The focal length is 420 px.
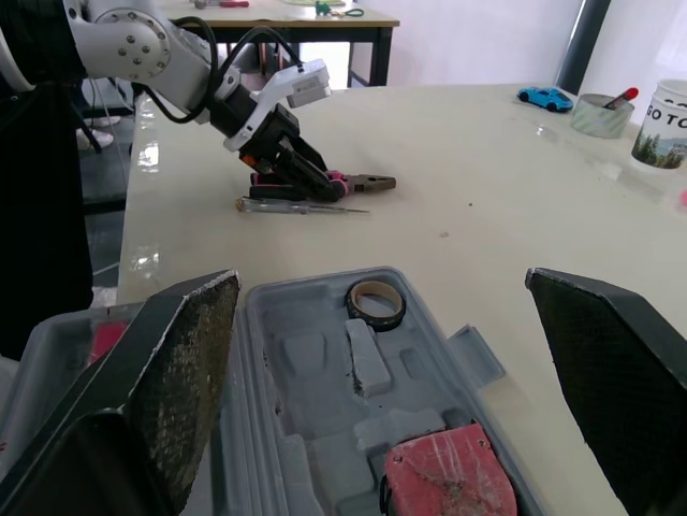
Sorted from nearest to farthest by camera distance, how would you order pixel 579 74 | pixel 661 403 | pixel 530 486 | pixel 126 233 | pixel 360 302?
pixel 661 403
pixel 530 486
pixel 360 302
pixel 126 233
pixel 579 74

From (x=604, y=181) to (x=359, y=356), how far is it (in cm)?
46.3

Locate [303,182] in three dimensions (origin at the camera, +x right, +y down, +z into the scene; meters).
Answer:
(-0.042, -0.074, 0.409)

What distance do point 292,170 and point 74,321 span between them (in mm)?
220

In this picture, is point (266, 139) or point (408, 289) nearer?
point (408, 289)

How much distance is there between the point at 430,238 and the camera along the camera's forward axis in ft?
1.352

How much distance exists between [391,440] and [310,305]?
11.1cm

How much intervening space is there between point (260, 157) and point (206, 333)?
342 millimetres

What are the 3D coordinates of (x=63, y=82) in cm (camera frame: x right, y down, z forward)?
(-22.3, -13.9, 32.8)

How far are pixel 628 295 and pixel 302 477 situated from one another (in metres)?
0.177

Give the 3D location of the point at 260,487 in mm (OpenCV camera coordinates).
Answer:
(-40, 107, 195)

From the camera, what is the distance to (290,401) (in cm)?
24.4

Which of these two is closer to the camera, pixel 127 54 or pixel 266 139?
pixel 127 54

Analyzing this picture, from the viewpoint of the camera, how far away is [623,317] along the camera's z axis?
0.069m

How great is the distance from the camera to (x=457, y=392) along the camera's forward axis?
10.01 inches

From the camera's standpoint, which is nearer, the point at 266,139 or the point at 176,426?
the point at 176,426

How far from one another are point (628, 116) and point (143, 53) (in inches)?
26.37

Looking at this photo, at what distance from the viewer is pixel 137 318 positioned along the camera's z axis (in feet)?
0.221

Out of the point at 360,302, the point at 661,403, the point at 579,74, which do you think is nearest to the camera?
the point at 661,403

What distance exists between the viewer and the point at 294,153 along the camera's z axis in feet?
1.309

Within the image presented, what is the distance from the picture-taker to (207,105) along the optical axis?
367 millimetres

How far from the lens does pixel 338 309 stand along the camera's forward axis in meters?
0.306

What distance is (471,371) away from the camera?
0.848ft
